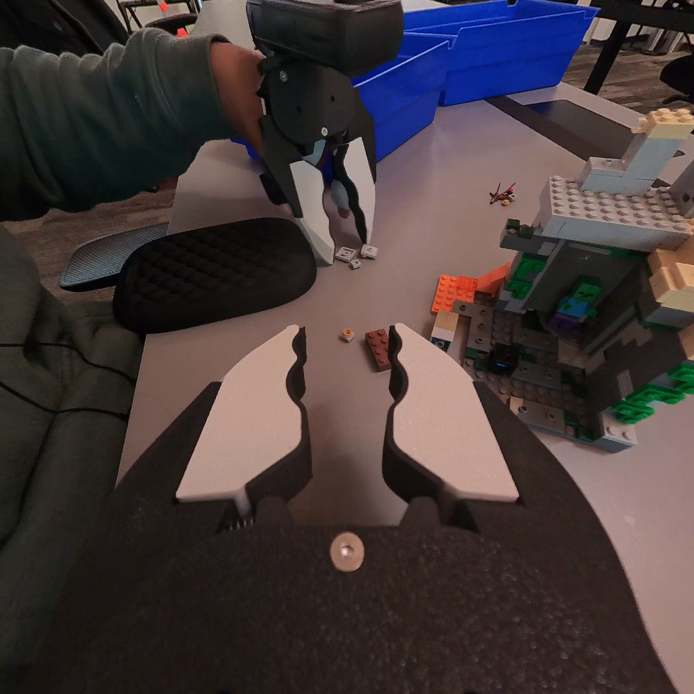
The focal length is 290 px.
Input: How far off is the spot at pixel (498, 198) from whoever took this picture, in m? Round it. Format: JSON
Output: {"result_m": 0.35}
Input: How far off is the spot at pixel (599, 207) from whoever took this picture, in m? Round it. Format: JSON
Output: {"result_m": 0.16}
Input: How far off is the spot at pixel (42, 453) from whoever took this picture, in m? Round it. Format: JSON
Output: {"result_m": 0.17}
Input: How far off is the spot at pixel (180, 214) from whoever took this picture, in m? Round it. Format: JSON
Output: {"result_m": 0.37}
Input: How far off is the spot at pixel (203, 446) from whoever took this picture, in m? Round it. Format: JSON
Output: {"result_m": 0.07}
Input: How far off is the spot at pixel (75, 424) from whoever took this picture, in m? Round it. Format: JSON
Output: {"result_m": 0.18}
